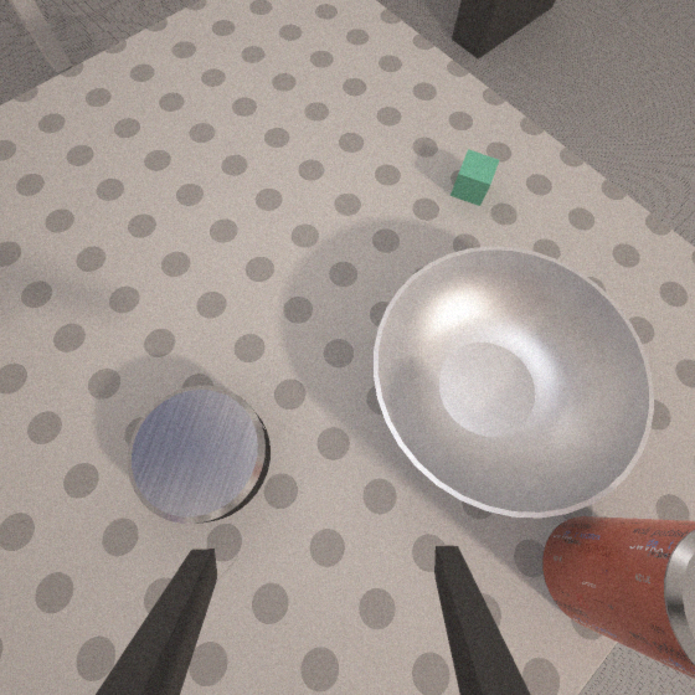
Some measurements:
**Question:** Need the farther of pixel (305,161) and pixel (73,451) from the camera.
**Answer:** Pixel (305,161).

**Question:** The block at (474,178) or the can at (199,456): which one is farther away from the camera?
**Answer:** The block.

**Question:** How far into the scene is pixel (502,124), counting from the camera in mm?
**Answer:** 418 mm.

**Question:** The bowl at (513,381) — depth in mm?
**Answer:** 331 mm.

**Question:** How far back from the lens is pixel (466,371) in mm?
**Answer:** 332 mm.

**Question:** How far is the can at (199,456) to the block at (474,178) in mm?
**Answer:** 295 mm.

